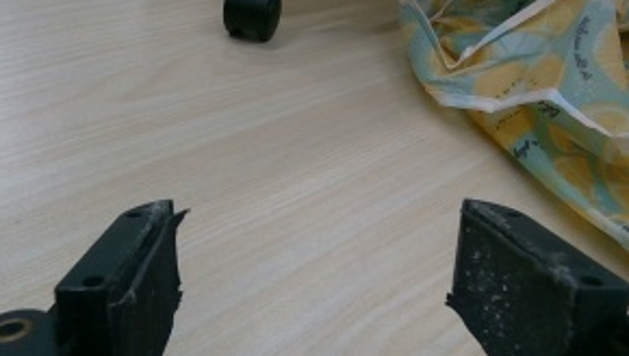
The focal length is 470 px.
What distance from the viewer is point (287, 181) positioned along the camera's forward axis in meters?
0.213

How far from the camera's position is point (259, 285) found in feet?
0.549

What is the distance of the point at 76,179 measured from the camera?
19.0 centimetres

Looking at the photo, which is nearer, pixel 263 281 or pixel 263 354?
pixel 263 354

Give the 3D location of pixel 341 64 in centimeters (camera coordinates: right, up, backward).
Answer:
(1.7, 7.3, -30.8)

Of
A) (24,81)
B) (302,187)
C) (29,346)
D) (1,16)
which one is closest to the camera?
(29,346)

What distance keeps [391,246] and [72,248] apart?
0.402 ft

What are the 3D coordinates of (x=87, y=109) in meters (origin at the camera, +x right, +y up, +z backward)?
(-0.112, 0.034, -0.226)

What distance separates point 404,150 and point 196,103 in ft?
0.365

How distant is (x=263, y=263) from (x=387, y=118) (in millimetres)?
127

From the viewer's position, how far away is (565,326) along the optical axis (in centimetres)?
7.1

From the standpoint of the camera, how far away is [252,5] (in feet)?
0.962

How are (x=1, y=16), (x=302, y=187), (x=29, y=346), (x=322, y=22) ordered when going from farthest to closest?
(x=322, y=22) → (x=1, y=16) → (x=302, y=187) → (x=29, y=346)

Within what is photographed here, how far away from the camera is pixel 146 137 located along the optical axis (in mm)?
218

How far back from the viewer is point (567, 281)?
70 millimetres

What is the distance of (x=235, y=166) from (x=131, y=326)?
0.487 feet

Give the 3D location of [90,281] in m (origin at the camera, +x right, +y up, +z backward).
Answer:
(-0.033, -0.015, -0.066)

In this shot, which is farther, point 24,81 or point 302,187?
point 24,81

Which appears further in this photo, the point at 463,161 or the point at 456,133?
the point at 456,133

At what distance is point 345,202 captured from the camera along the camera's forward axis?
8.19 inches

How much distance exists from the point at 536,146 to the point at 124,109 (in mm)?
203

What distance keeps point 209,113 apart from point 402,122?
105 millimetres

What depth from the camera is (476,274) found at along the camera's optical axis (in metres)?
0.095
